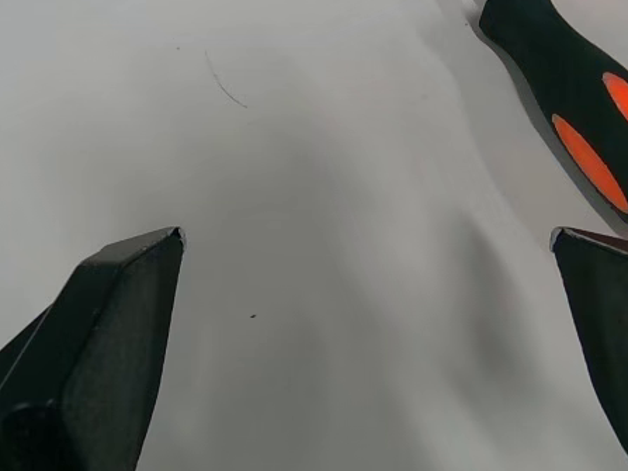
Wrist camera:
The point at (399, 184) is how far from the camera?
About 142 mm.
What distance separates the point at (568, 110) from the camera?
About 141 mm.
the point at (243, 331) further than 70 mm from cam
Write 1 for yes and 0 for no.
1
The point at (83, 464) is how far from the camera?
About 65 mm.
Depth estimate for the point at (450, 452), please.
About 123 mm.
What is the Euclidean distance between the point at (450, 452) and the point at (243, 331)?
About 53 mm.
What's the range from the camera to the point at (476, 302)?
About 134 mm.
